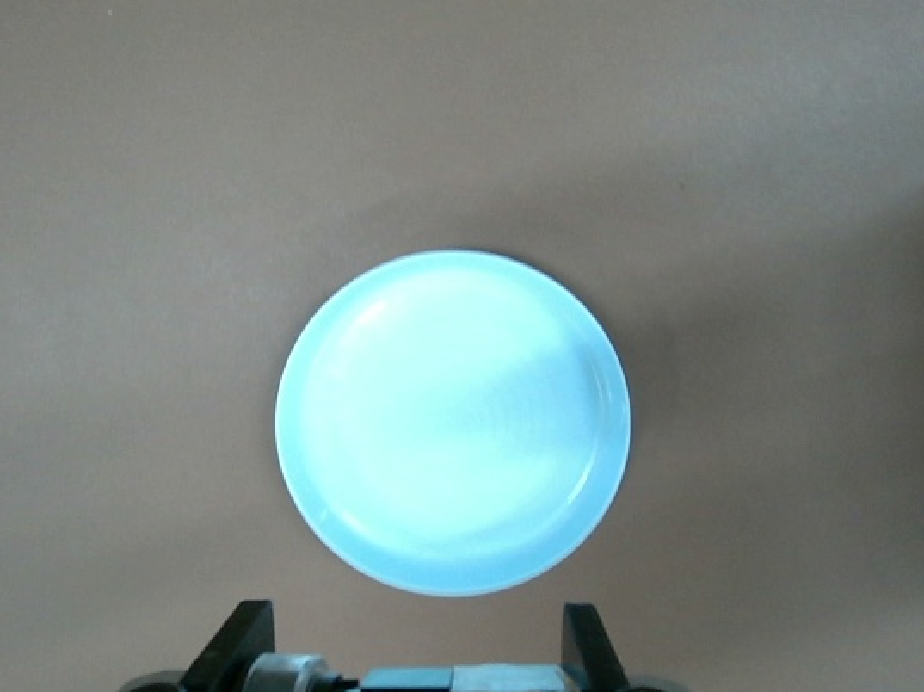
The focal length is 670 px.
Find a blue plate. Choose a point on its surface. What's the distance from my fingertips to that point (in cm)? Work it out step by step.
Where the fingertips would meet: pixel (416, 652), depth ≈ 16.4 cm
Blue plate: pixel (455, 417), depth ≈ 36.0 cm
Forward = object depth - fingertip depth = 36.0 - 16.4 = 19.6 cm
Right of the fingertips ≈ 0.9 cm
Down from the fingertips ≈ -5.3 cm
Total distance = sqrt(forward^2 + right^2 + down^2) = sqrt(19.6^2 + 0.9^2 + (-5.3)^2) = 20.3 cm
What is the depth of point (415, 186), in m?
0.339
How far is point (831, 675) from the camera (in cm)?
40.6
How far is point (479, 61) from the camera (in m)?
0.327
